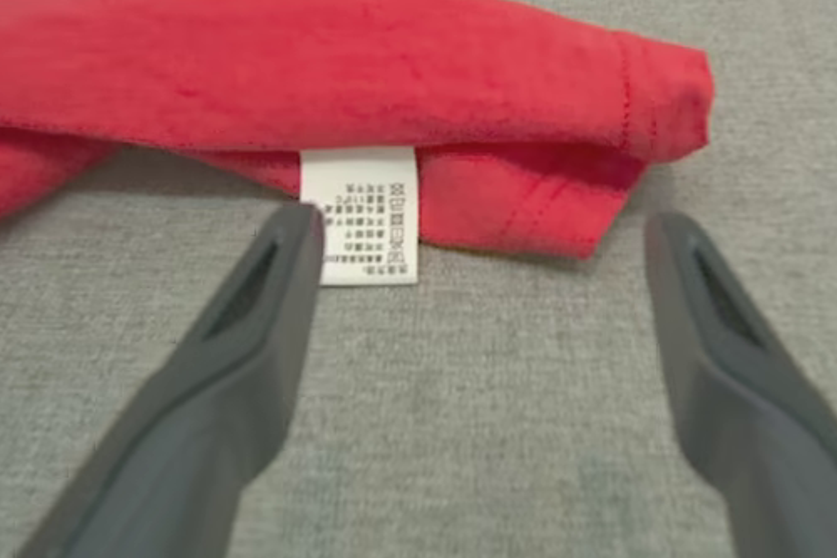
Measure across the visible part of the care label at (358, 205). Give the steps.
True size ≈ 3.1 cm
Endpoints: (357, 148), (361, 287)
Size in pixels = √((361 − 357)² + (287 − 148)²) = 139 px
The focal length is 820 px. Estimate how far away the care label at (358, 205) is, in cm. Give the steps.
Depth = focal length × true size / size in pixels = 820 × 3.1 / 139 = 18.3 cm
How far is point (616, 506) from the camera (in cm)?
13.6
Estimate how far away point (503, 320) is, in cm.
16.2
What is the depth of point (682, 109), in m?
0.16
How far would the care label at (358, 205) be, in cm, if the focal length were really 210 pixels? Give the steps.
Depth = focal length × true size / size in pixels = 210 × 3.1 / 139 = 4.7 cm
